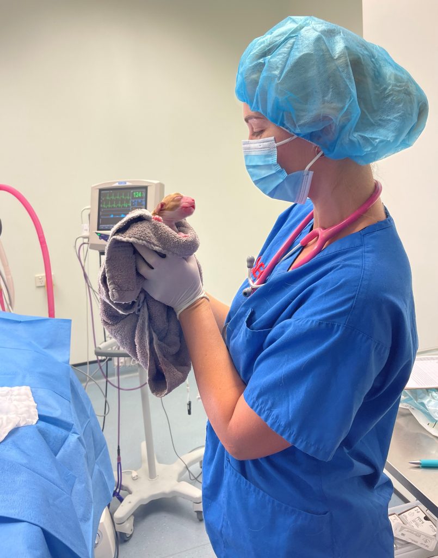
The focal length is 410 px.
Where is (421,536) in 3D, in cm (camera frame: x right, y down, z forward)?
(58, 73, 116)

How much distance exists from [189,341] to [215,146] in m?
2.42

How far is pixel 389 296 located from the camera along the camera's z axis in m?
0.61

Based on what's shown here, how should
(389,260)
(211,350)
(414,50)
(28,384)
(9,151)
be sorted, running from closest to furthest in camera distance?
(389,260) < (211,350) < (28,384) < (414,50) < (9,151)

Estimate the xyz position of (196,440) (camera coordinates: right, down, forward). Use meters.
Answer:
(-0.12, 0.90, 2.26)

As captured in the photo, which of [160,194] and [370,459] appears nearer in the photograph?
[370,459]

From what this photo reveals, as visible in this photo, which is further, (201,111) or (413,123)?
(201,111)

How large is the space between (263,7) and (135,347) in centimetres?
305

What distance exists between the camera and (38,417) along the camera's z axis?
1.12 metres

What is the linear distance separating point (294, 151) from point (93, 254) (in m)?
2.28

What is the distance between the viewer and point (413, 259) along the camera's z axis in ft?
5.38

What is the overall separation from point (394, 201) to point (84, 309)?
211 cm

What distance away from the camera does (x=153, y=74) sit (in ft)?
9.02

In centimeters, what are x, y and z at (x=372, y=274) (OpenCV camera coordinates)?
(23, -1, 62)

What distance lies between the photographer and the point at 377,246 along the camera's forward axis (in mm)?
657

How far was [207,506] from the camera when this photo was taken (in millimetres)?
898

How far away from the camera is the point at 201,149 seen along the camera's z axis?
2953 mm

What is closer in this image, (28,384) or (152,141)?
(28,384)

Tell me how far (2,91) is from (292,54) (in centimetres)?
242

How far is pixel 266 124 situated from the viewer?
74cm

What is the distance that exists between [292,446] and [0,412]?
0.78 meters

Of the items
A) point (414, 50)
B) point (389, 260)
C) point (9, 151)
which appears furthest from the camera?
point (9, 151)

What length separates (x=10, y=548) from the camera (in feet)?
2.40
